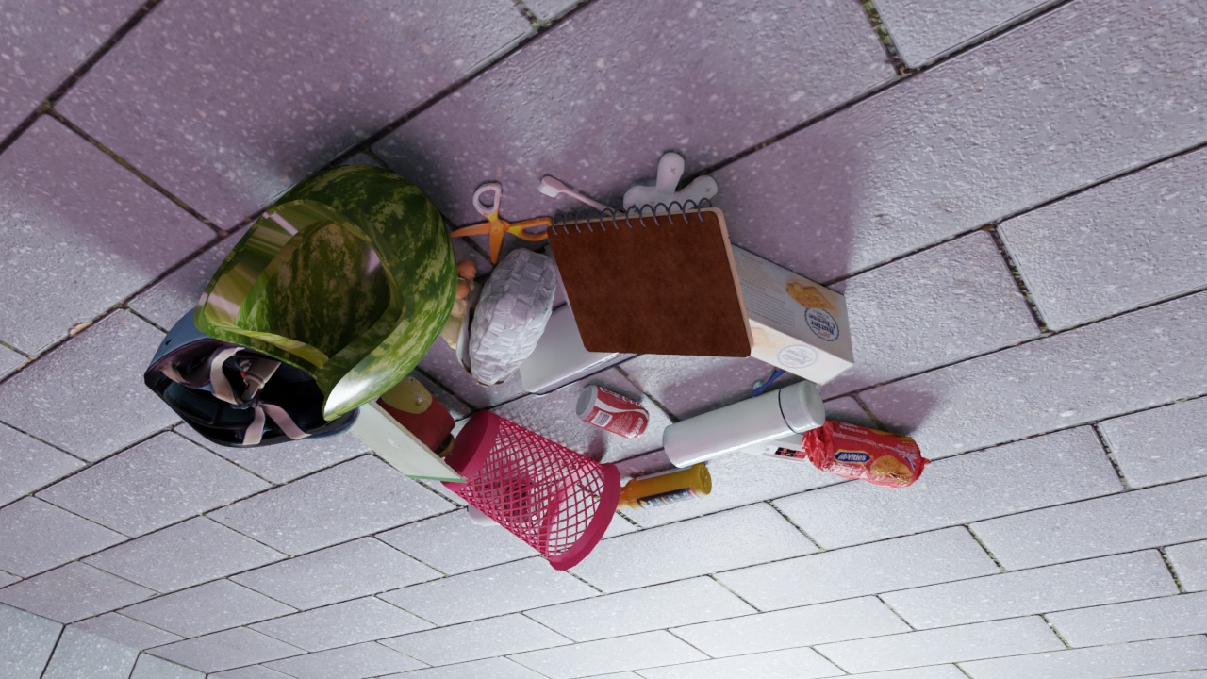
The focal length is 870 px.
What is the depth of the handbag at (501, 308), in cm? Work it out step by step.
Edges: (555, 261), (459, 362)
Actual size ~ 16.3 cm
Size in pixels = sqrt((555 - 459)**2 + (362 - 261)**2) = 139 px
Distance from the camera = focal length * actual size / size in pixels = 870 * 16.3 / 139 = 102.0 cm
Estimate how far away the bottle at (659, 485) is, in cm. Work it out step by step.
Edges: (619, 497), (711, 478)
Actual size ~ 15.2 cm
Size in pixels = sqrt((711 - 619)**2 + (497 - 478)**2) = 94 px
Distance from the camera = focal length * actual size / size in pixels = 870 * 15.2 / 94 = 140.7 cm
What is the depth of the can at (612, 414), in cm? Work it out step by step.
Edges: (577, 398), (646, 426)
Actual size ~ 10.5 cm
Size in pixels = sqrt((646 - 577)**2 + (426 - 398)**2) = 74 px
Distance from the camera = focal length * actual size / size in pixels = 870 * 10.5 / 74 = 123.4 cm
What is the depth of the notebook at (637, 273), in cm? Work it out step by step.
Edges: (561, 279), (738, 279)
Actual size ~ 18.9 cm
Size in pixels = 738 - 561 = 177 px
Distance from the camera = focal length * actual size / size in pixels = 870 * 18.9 / 177 = 92.9 cm
